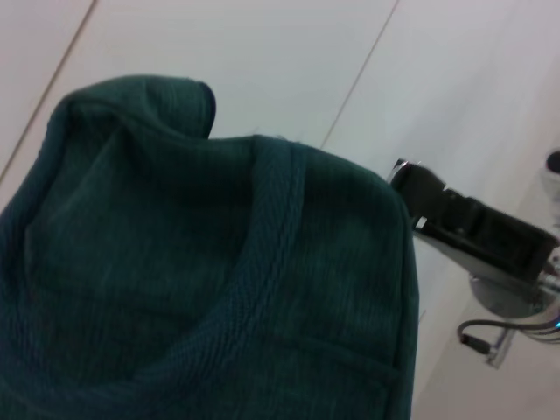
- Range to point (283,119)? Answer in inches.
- Somewhere near 25.3 inches.
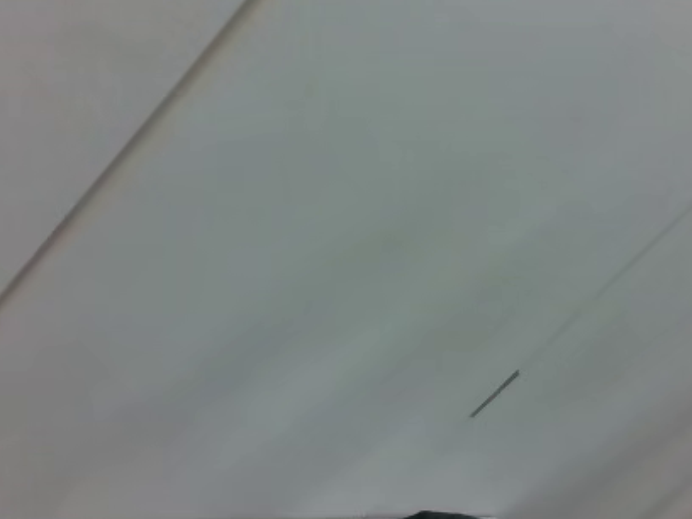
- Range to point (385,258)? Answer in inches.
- Somewhere near 17.6 inches.
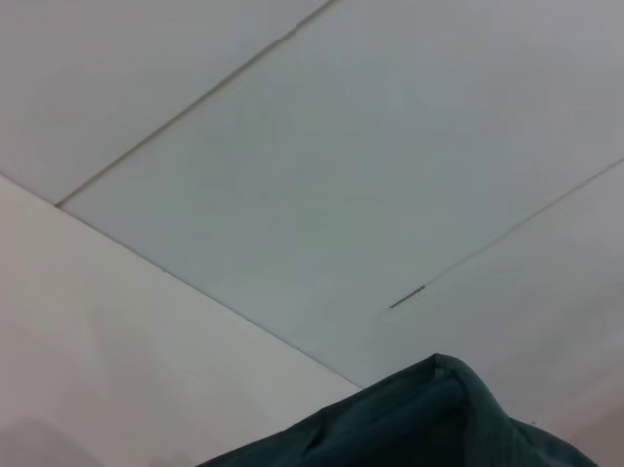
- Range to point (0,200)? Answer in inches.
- Somewhere near 14.5 inches.
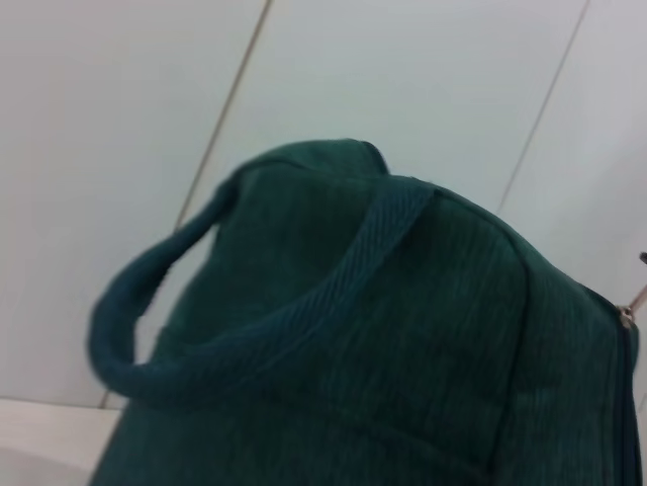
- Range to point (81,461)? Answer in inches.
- Somewhere near 14.4 inches.
